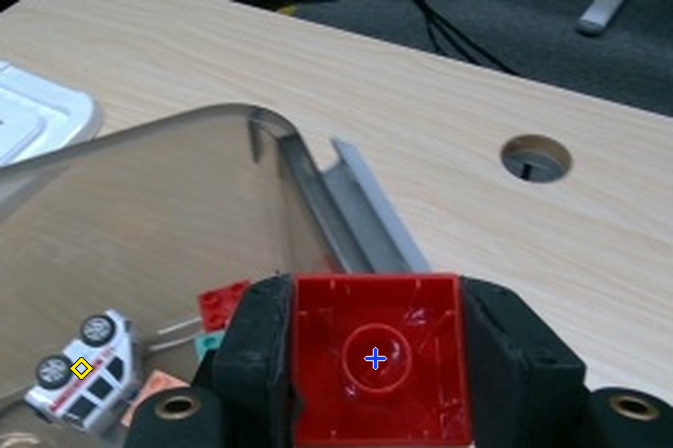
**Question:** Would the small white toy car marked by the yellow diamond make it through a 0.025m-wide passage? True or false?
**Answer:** false

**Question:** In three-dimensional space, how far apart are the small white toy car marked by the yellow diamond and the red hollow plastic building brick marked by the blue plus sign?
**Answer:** 0.210m

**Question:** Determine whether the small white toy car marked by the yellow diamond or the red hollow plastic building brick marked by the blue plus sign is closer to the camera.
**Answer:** the red hollow plastic building brick

